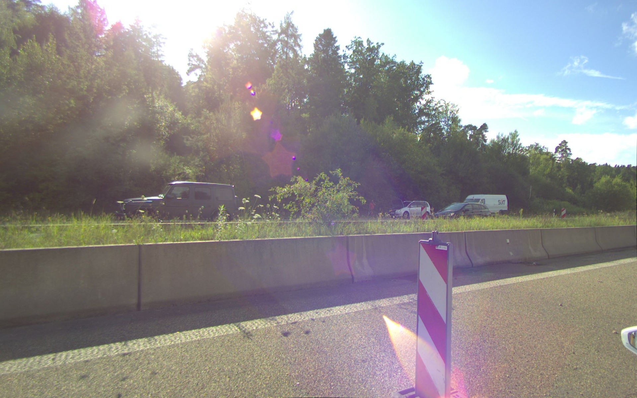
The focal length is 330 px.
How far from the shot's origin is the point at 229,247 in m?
5.18

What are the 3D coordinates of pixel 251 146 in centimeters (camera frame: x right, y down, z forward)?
(-677, -512, 3171)

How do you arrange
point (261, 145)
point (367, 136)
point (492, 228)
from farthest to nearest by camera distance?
point (367, 136) > point (261, 145) > point (492, 228)

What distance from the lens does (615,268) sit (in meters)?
7.95

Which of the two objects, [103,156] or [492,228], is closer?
[492,228]

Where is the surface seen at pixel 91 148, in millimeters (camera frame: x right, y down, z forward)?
(-13378, -2961, 19045)

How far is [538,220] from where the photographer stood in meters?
10.5

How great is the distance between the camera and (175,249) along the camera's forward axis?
4759 millimetres

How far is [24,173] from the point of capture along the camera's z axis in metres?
21.1

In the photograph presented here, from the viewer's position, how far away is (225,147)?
2849 cm

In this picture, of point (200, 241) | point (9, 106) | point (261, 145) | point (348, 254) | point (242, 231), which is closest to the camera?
point (200, 241)

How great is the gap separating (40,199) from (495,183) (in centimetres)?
5016

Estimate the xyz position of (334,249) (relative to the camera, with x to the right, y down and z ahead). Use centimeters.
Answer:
(25, 88, 615)

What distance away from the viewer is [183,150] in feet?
123

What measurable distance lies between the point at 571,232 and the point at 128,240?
1268 cm

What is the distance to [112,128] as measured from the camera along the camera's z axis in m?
19.9

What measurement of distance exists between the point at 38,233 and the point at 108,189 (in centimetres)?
1945

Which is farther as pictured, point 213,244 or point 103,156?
point 103,156

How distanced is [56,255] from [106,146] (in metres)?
19.6

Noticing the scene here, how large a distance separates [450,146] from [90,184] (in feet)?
124

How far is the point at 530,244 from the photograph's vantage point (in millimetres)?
9490

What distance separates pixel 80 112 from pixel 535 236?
2670 cm

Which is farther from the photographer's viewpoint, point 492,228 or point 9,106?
point 9,106
